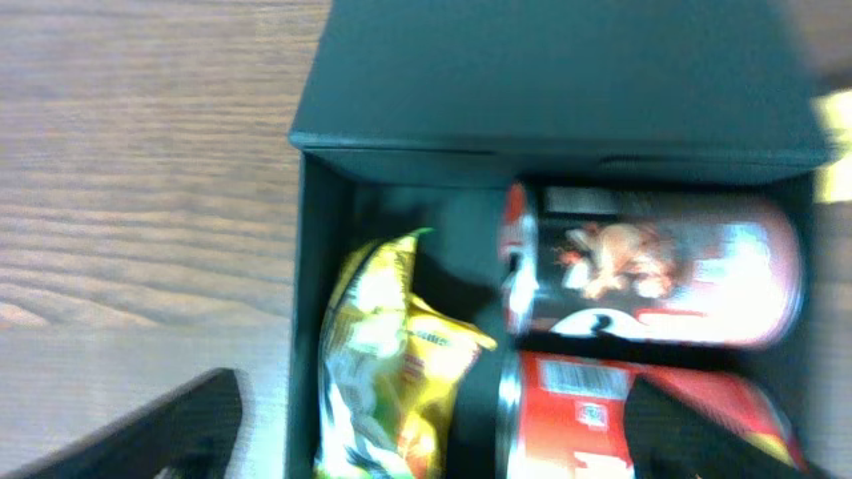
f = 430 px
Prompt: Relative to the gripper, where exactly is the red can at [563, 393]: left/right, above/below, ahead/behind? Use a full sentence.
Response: Seen from the gripper's frame, the fingertips reach the red can at [563, 393] by moving 5.2 cm right, 5.2 cm down and 5.1 cm forward.

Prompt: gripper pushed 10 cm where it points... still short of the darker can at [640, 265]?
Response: no

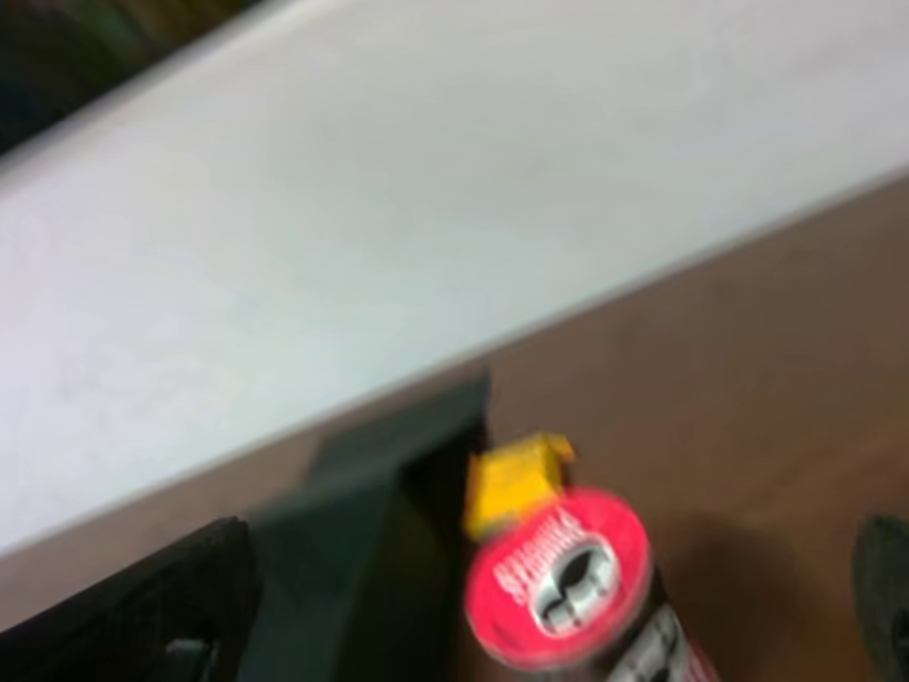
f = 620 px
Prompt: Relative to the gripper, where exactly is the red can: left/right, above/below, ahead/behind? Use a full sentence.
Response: Seen from the gripper's frame, the fingertips reach the red can by moving 0.8 cm right, 9.5 cm down and 7.4 cm forward.

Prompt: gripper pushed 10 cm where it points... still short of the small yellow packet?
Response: yes

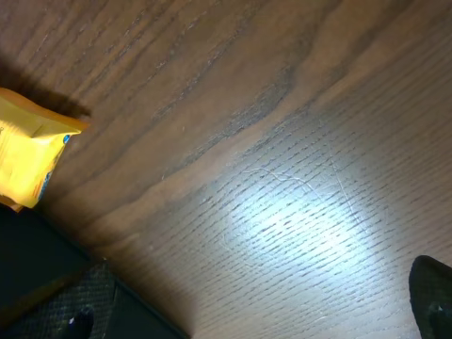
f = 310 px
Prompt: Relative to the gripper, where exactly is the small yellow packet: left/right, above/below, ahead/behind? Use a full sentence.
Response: Seen from the gripper's frame, the fingertips reach the small yellow packet by moving 12.2 cm left, 2.3 cm up and 7.1 cm forward.

